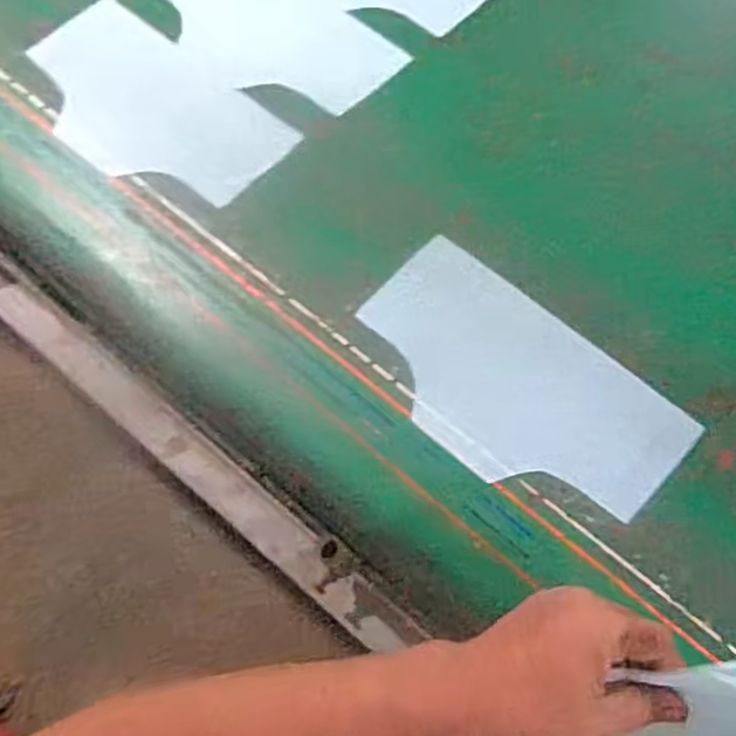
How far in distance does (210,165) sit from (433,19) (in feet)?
1.031

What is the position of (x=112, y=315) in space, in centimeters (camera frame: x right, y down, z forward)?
(-23.4, -5.0, 80.2)

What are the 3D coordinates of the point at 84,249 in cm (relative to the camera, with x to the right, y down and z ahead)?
(-26.8, -11.8, 83.2)

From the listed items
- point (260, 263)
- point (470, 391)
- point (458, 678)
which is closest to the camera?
point (458, 678)

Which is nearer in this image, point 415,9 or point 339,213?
point 339,213

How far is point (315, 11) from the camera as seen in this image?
37.11 inches

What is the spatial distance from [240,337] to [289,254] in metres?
0.103

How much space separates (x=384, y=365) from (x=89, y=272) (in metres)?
0.316

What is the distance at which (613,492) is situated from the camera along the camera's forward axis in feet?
2.065

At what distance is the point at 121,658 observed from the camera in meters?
1.751

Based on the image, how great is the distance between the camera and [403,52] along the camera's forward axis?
879mm

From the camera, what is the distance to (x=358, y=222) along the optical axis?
81.2 cm

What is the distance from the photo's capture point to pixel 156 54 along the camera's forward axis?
944mm

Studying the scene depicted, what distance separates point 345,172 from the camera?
0.842 metres

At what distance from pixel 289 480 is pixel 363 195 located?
319mm

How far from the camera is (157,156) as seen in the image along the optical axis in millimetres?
878

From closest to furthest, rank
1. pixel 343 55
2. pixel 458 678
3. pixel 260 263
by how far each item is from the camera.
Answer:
pixel 458 678 < pixel 260 263 < pixel 343 55

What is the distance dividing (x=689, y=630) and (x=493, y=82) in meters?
0.617

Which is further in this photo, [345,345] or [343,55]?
[343,55]

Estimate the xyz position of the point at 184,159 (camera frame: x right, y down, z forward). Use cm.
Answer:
(-18.1, -22.3, 86.8)

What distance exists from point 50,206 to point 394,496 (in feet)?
1.578

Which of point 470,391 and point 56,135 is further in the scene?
point 56,135

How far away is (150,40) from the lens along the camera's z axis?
37.55 inches
